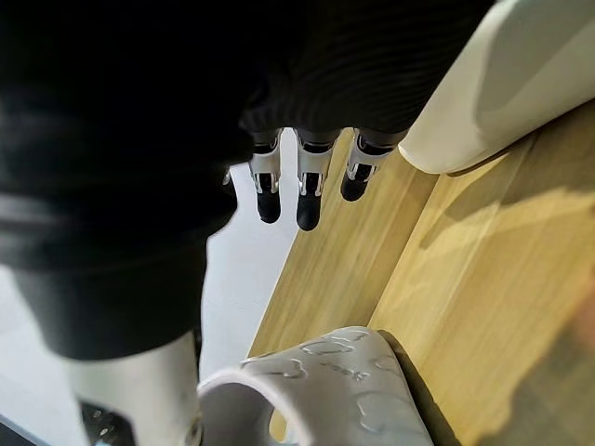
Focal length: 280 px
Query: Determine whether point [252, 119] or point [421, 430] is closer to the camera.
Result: point [252, 119]
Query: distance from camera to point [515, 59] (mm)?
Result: approx. 97 mm
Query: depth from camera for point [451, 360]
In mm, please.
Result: approx. 105 mm
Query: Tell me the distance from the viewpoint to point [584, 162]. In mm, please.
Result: approx. 86 mm
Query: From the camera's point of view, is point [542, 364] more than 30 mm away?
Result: yes
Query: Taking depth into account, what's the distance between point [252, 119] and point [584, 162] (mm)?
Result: approx. 103 mm
